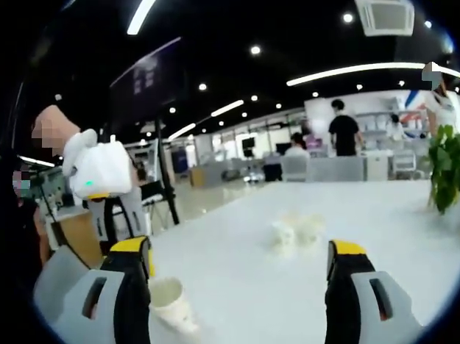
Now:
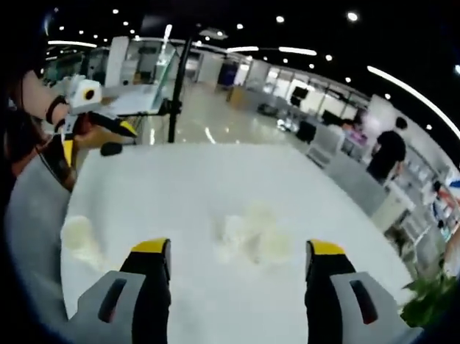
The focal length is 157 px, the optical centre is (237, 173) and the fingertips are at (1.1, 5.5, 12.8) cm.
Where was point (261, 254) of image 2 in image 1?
[313, 233]
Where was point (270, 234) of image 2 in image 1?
[309, 219]
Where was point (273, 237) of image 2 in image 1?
[310, 219]
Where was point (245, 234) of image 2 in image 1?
[293, 227]
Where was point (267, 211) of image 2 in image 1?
[292, 212]
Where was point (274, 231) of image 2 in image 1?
[308, 217]
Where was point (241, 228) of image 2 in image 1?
[287, 225]
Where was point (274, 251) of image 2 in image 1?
[319, 224]
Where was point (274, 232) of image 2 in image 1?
[309, 217]
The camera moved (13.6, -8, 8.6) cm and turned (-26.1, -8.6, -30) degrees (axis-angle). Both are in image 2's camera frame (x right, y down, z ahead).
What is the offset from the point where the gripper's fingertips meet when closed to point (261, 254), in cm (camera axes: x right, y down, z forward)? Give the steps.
Match in image 1: (313, 233)
Lens distortion: too large to triangulate
Depth: about 28.1 cm
Right of the camera: about 4.8 cm
Down from the camera: about 16.4 cm
From the fingertips = (right, down, depth) - fingertips = (4.8, 16.4, 28.1) - (1.1, 5.5, 12.8) = (3.7, 10.9, 15.3) cm
Is that point where the fingertips would close? no
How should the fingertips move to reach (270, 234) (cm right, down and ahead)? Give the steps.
Match in image 1: (309, 219)
Lens distortion: too large to triangulate
Depth: about 30.8 cm
Right of the camera: about 7.0 cm
Down from the camera: about 13.0 cm
From the fingertips = (right, down, depth) - fingertips = (7.0, 13.0, 30.8) - (1.1, 5.5, 12.8) = (5.9, 7.5, 18.0) cm
Is that point where the fingertips would close? no
